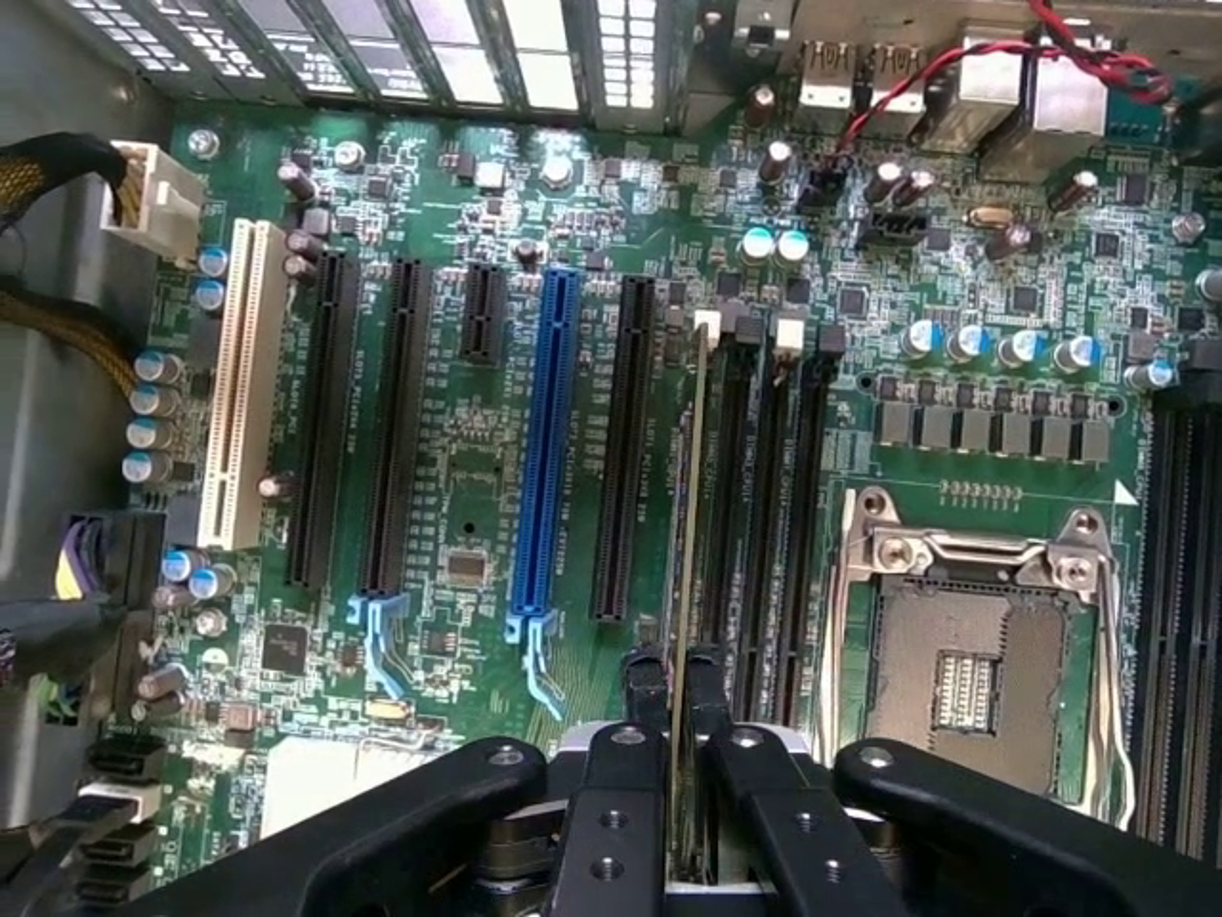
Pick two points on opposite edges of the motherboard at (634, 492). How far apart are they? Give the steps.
Physical size ≈ 27.4 cm
Opposite edges: (135, 492), (1145, 494)
Apparent size = sqrt((1145 - 135)^2 + (494 - 492)^2) = 1010 px
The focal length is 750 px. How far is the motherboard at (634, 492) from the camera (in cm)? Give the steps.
Distance = focal length * physical size / apparent size = 750 * 27.4 / 1010 = 20.3 cm
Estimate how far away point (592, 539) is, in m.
0.20
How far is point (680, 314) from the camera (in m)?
0.20
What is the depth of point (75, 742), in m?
0.20
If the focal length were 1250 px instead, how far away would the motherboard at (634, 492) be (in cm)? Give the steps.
Distance = focal length * physical size / apparent size = 1250 * 27.4 / 1010 = 33.9 cm
